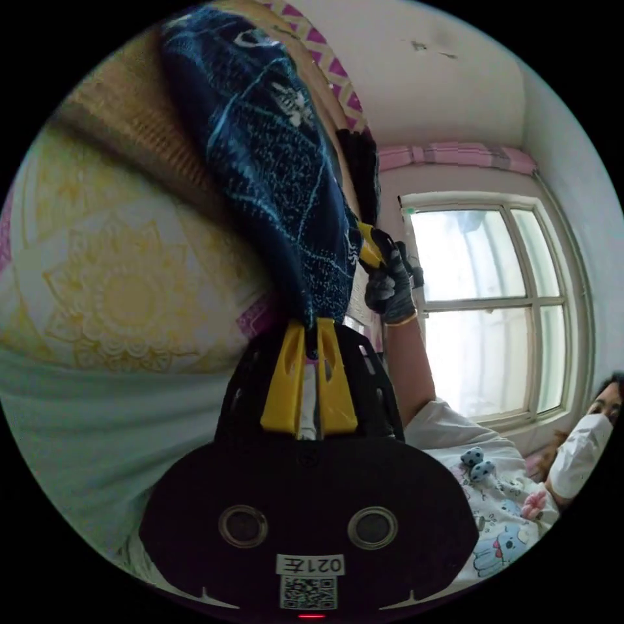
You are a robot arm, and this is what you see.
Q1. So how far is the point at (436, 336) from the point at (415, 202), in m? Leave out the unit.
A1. 1.39

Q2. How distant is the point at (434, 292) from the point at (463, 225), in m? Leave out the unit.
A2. 0.85

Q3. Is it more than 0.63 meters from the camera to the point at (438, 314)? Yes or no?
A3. yes

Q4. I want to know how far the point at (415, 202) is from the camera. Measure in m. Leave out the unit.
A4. 1.57

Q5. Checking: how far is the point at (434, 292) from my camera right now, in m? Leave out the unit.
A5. 1.51

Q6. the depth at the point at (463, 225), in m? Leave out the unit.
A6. 1.40

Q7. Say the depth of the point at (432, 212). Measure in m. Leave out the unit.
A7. 1.55

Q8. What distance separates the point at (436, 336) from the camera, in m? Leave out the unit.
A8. 1.47

